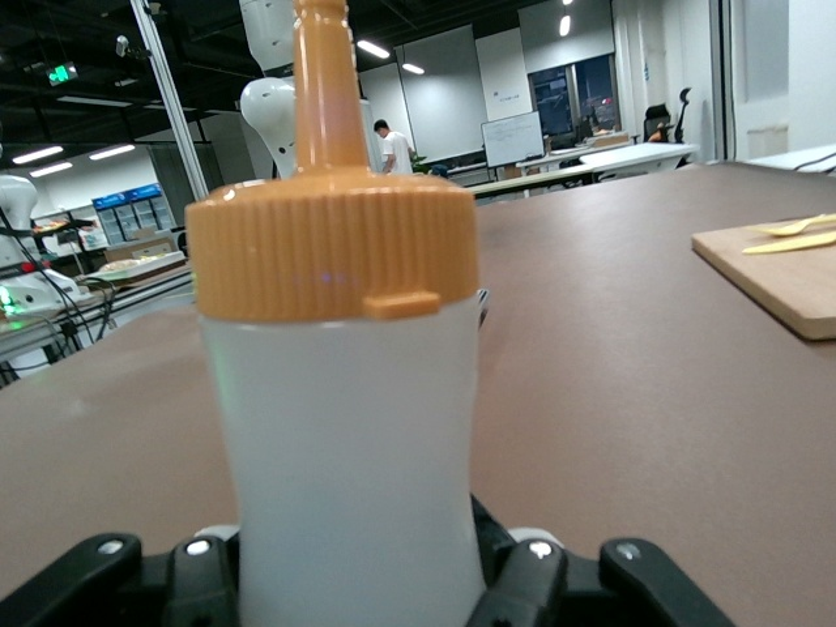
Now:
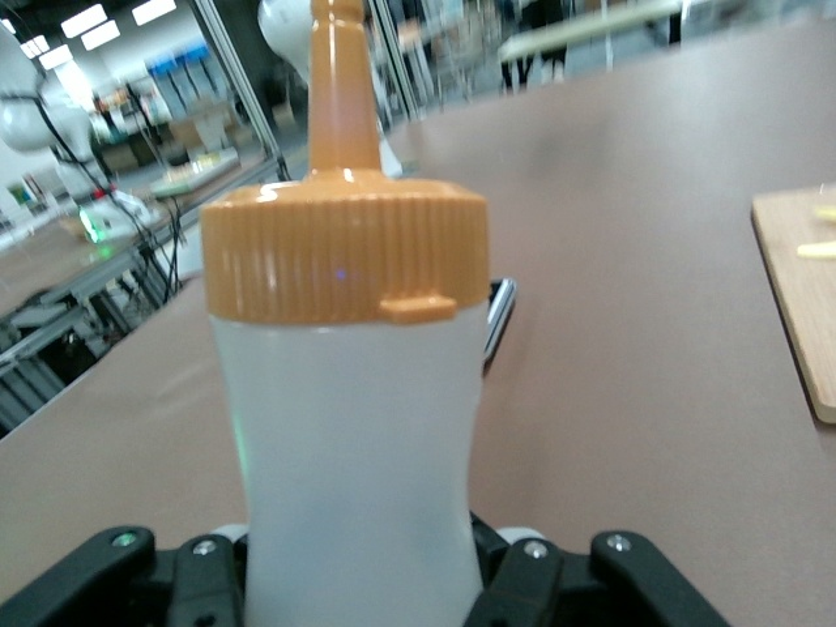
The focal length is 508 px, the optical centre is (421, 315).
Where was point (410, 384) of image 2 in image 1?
moved
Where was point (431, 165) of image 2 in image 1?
hidden
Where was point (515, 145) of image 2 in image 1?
hidden
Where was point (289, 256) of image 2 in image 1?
moved
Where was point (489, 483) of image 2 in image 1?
[488, 413]
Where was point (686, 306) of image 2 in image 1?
[655, 294]
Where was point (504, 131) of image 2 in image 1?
hidden
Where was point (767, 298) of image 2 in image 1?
[726, 283]
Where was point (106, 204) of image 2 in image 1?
[33, 277]
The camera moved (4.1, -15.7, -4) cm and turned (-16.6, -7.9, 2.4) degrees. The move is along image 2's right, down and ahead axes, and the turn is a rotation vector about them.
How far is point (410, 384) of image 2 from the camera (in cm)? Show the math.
Match in image 1: it moved, so can't triangulate
Depth ≈ 7.3 cm
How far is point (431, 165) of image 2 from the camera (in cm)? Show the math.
Match in image 1: hidden, so can't triangulate
Depth ≈ 116.6 cm
